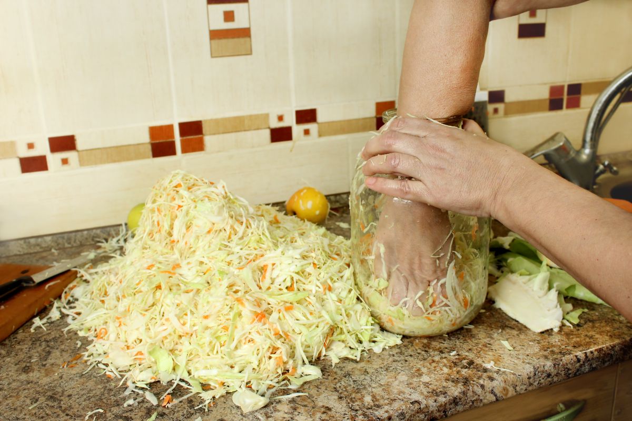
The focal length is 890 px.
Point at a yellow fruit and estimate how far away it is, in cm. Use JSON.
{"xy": [308, 205], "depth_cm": 128.2}
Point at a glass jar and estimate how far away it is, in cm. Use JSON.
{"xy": [448, 259], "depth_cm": 93.6}
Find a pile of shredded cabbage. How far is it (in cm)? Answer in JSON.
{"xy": [221, 297], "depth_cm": 93.3}
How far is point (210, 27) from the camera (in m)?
1.259
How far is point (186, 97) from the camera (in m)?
1.275
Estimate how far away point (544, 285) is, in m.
1.013
